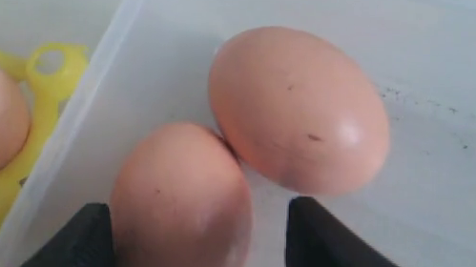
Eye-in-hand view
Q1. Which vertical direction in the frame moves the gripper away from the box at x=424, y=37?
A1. down

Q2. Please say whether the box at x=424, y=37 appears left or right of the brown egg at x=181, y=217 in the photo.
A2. right

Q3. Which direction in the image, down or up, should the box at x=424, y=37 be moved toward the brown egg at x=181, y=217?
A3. down

